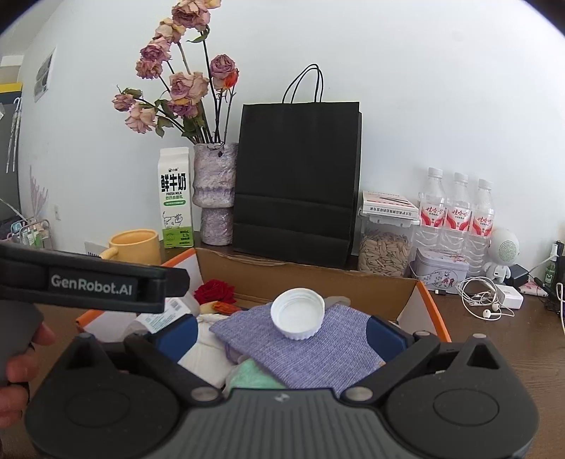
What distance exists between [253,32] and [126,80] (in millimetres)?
546

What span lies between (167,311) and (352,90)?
22.23 inches

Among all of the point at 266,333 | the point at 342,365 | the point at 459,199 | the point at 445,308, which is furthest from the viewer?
the point at 459,199

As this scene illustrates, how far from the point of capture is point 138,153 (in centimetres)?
75.9

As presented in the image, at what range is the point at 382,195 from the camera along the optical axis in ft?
1.646

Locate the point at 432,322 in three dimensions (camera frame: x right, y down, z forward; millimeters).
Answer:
(152, 69, 232)

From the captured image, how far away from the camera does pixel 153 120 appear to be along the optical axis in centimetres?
48.9

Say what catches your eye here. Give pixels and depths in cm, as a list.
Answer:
- purple pouch [300,353]: 17.9 cm
- white cap [297,314]: 19.5 cm

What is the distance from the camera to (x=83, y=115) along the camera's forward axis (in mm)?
829

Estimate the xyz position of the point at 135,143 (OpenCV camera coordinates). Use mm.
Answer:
(-515, -388, 752)

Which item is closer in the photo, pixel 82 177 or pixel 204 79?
pixel 204 79

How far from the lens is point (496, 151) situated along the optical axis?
0.410 m

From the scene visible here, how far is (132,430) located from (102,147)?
3.821 feet

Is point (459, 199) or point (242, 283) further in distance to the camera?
point (459, 199)

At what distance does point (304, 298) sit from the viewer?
203mm

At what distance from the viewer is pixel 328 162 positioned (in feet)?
1.501

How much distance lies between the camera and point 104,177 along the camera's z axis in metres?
0.864

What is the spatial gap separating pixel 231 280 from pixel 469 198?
1.634ft
